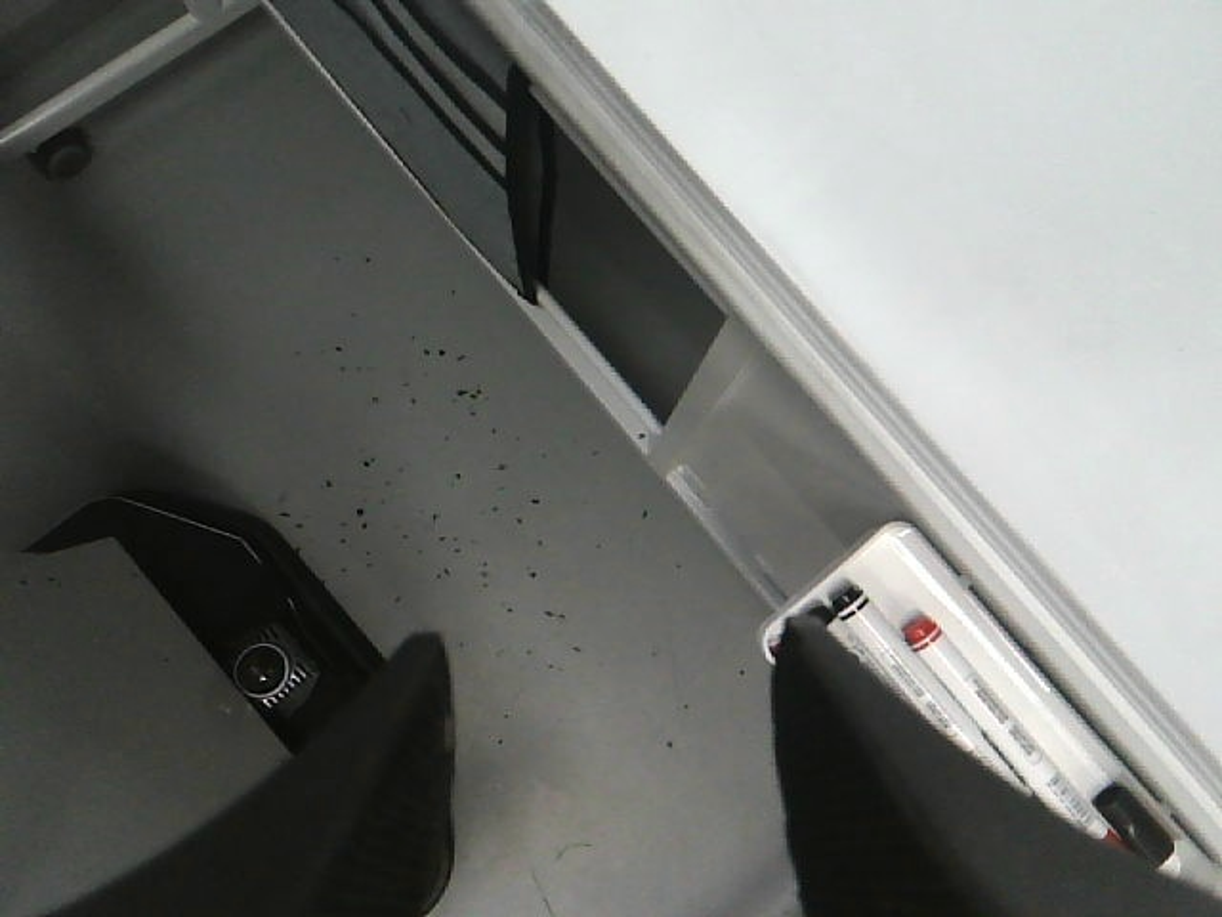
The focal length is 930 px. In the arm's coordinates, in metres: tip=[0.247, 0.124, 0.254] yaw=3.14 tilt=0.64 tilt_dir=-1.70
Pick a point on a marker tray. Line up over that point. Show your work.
Marker tray: at (900, 575)
Where the gripper would land: (543, 707)
Error right in the image: about 0.147 m
Error up in the image: about 0.049 m
Image right, in the arm's axes = (cos(yaw), sin(yaw)) = (cos(3.14), sin(3.14)) = (-1.000, 0.002)
Image up, in the arm's axes = (-sin(yaw), cos(yaw)) = (-0.002, -1.000)
Move = error right * image right + error up * image up = 0.147 * (-1.000, 0.002) + 0.049 * (-0.002, -1.000) = (-0.147, -0.049) m
Goal = tip + move = (0.247, 0.124) + (-0.147, -0.049) = (0.100, 0.075) m
Distance to move = sqrt((-0.147)^2 + (-0.049)^2) = 0.155 m
Lined up to begin with (within 0.02 m)? 0.155 >= 0.02, so no
